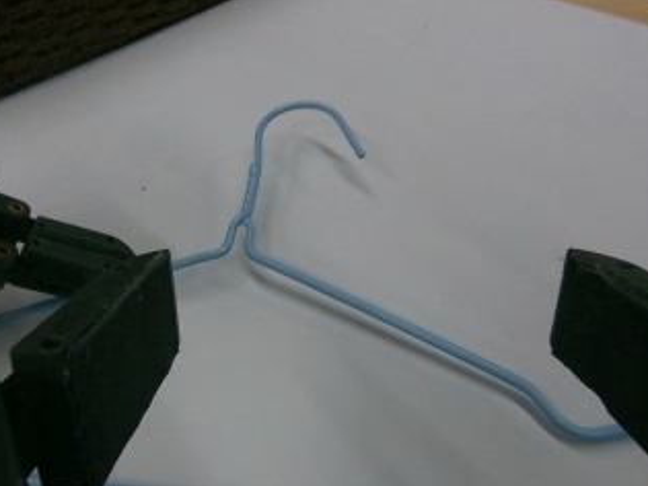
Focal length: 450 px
Compare the depth of point (x=31, y=260) and point (x=488, y=62). Which is farther? Tell me briefly.
Point (x=488, y=62) is the farther one.
Find the distance between point (x=31, y=260) and point (x=535, y=466). I need it in m. Tell me briefly.
~0.19 metres
Find the depth of point (x=167, y=48). I need it in m. Tell me briefly.
0.36 metres or so.
Point (x=200, y=151) to point (x=167, y=48), how far, in m? Tell me briefly.
That's roughly 0.14 metres.
